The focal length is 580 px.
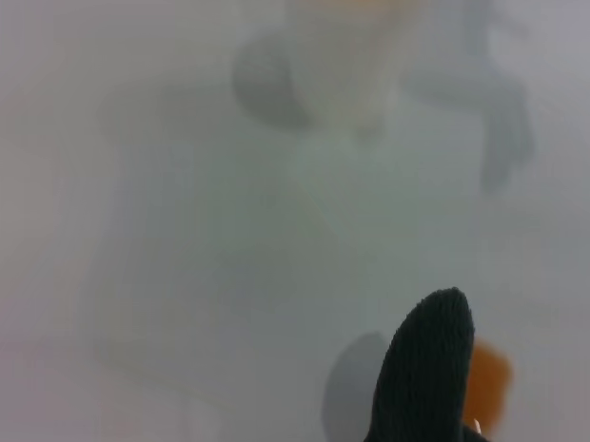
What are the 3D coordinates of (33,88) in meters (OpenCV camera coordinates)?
(-0.139, -0.071, 0.311)

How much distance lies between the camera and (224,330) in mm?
252

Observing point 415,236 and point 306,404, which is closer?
point 306,404

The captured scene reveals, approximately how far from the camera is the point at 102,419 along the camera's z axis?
233mm

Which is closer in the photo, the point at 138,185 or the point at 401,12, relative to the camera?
the point at 138,185

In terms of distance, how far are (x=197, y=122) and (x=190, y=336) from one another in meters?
0.116

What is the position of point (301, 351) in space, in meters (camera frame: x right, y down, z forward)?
(0.003, 0.056, 0.249)

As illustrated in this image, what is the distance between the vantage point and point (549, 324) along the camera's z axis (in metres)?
0.260

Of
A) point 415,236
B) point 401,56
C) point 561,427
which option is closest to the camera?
point 561,427

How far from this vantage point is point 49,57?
1.056 feet

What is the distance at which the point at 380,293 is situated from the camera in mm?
264

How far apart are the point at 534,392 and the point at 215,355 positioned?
13.5cm

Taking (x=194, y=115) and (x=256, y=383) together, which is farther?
(x=194, y=115)

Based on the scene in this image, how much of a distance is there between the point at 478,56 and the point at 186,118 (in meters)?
0.170

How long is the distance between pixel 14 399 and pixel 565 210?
0.866 feet

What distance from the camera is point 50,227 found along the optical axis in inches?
10.73

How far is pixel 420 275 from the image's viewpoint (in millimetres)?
269

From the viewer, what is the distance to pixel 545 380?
0.248 metres

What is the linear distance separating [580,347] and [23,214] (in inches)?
10.23

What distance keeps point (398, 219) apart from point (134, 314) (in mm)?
131

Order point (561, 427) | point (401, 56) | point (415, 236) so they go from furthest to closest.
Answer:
point (401, 56)
point (415, 236)
point (561, 427)

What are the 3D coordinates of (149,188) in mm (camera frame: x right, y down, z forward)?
(-71, -16, 285)

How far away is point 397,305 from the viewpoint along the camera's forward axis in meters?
0.262
